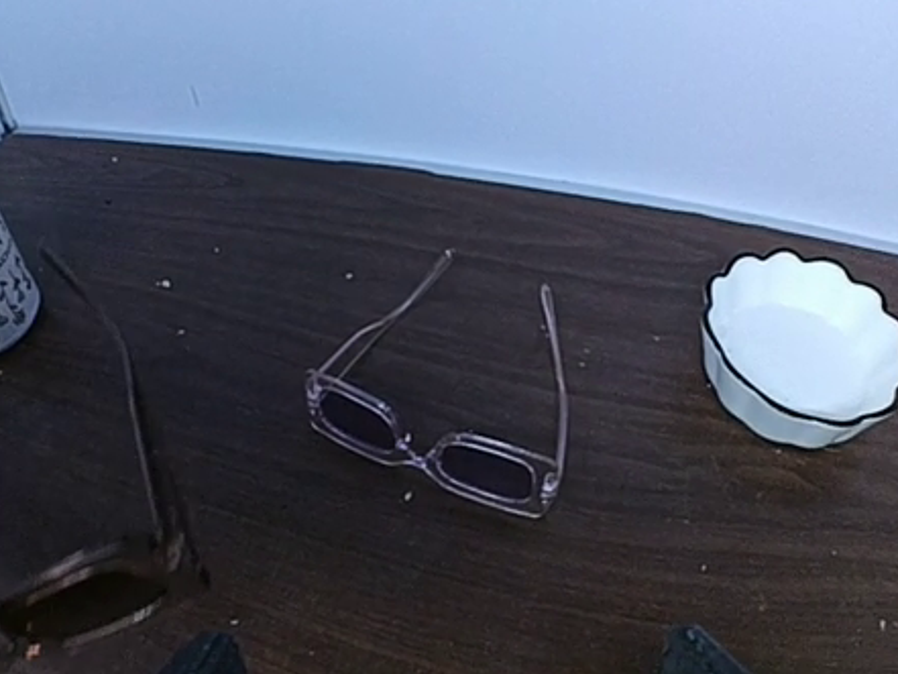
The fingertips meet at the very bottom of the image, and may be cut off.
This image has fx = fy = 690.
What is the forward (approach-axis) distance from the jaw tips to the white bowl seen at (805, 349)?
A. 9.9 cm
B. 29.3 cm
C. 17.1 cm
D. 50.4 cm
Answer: B. 29.3 cm
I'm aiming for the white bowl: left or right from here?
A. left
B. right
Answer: B. right
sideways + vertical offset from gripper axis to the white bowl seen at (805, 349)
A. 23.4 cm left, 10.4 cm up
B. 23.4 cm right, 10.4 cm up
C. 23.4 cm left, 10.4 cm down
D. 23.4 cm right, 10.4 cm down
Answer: D. 23.4 cm right, 10.4 cm down
